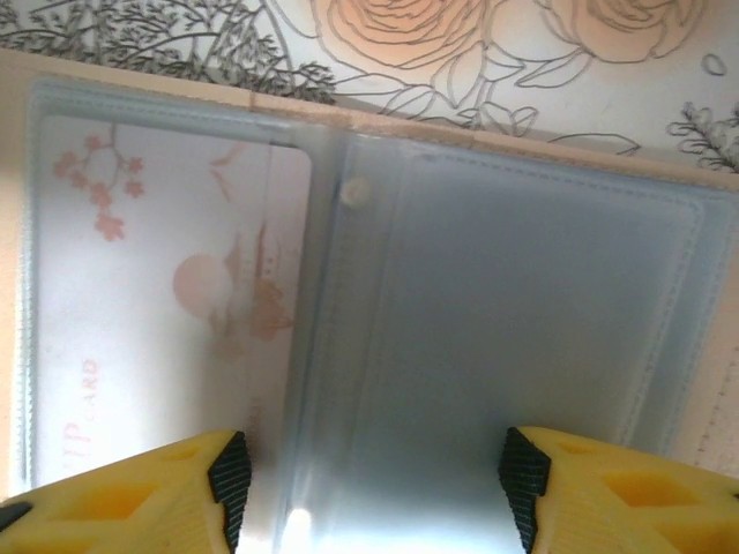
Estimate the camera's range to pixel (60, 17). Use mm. 93
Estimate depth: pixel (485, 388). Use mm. 89
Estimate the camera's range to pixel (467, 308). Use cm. 8.6
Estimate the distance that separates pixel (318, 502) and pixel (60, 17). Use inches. 4.6
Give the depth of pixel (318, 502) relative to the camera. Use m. 0.097
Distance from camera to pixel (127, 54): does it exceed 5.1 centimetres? Yes.
